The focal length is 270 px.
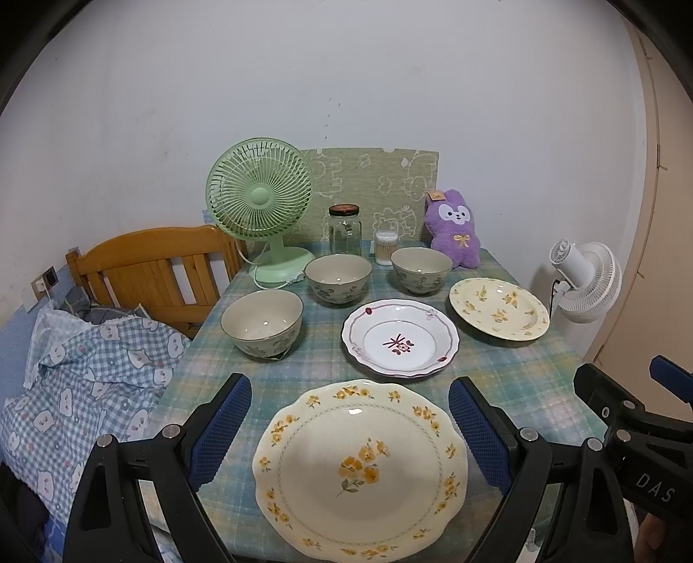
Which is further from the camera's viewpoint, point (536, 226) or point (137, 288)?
point (137, 288)

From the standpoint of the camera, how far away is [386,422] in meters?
0.286

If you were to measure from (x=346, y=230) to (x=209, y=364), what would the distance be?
40.4 cm

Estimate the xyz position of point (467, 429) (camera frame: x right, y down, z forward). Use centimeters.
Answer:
(4.9, 5.2, 9.3)

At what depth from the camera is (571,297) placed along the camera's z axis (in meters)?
0.642

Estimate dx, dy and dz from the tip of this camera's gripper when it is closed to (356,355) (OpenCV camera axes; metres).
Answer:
(0.010, 0.036, 0.223)

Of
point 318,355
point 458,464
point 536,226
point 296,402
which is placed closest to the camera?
point 458,464

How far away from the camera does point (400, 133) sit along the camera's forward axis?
58.7 cm

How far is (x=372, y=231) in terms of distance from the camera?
0.743 metres

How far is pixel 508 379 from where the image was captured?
33.5 centimetres

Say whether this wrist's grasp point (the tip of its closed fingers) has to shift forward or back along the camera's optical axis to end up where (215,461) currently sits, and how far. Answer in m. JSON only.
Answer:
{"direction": "back", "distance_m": 0.056}

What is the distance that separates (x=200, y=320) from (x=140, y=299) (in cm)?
29.3

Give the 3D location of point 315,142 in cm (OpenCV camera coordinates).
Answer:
(-8.7, -41.7, 60.2)

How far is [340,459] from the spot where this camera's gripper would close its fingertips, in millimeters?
182

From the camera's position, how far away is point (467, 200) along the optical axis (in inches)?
26.94

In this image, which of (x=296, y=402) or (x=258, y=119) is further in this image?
(x=258, y=119)

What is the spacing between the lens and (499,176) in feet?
2.086

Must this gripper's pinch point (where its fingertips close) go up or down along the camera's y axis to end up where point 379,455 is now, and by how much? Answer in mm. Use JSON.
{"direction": "down", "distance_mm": 133}

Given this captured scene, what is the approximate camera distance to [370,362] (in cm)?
34.3

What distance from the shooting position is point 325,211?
70.8cm

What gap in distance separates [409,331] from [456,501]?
283mm

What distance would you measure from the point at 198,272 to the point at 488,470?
897mm

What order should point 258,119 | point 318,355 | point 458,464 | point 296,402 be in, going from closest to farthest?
point 458,464 → point 296,402 → point 318,355 → point 258,119

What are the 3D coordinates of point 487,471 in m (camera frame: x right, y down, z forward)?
(0.050, 0.061, 0.072)

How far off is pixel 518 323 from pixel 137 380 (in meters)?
0.951

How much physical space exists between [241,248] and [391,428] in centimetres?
65.8

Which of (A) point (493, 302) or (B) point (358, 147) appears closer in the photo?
(A) point (493, 302)
